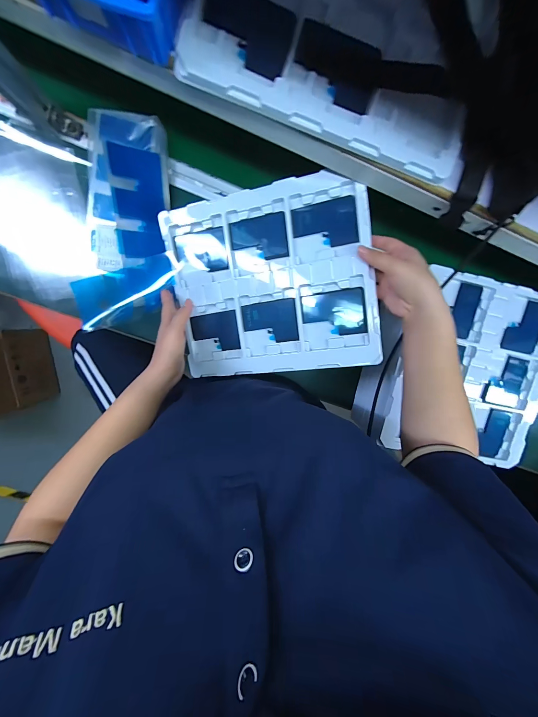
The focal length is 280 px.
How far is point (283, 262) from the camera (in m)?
0.423
